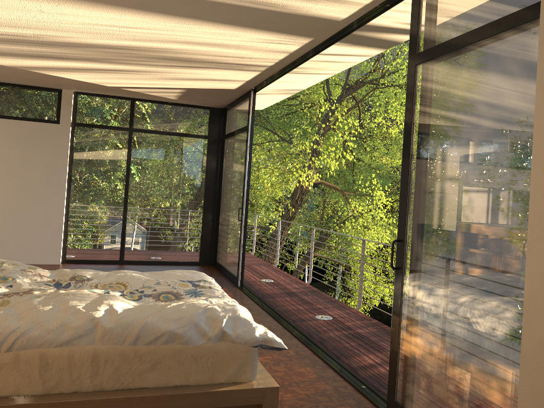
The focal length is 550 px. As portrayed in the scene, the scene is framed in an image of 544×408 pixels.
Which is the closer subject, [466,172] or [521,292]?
[521,292]

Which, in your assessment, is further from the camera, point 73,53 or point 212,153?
point 212,153

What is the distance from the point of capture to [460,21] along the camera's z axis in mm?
2593

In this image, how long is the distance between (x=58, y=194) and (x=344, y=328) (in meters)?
4.92

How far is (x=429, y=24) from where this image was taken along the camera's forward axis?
2.87 m

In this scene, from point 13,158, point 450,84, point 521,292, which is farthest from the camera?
point 13,158

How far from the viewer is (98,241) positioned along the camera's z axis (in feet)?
27.5

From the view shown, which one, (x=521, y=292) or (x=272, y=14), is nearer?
(x=521, y=292)

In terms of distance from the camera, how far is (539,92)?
2.00 metres

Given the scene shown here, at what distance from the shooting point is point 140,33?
12.7ft

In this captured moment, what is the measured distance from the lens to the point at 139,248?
336 inches

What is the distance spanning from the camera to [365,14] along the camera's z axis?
368 centimetres

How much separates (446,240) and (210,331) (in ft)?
4.08

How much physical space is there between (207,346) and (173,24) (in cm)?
215

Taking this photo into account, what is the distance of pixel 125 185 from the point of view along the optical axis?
332 inches

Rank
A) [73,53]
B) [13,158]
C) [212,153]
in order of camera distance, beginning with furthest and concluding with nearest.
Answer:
[212,153]
[13,158]
[73,53]

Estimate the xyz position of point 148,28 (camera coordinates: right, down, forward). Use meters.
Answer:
(-0.82, -1.19, 3.76)

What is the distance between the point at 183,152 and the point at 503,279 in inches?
272

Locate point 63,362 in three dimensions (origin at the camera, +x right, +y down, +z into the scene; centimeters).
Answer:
(-92, 70, 256)

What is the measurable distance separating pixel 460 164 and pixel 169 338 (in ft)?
5.29

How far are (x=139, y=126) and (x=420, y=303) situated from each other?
648cm

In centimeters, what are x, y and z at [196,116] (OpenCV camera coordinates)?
(-117, -136, 866)

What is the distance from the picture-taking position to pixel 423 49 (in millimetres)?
2925
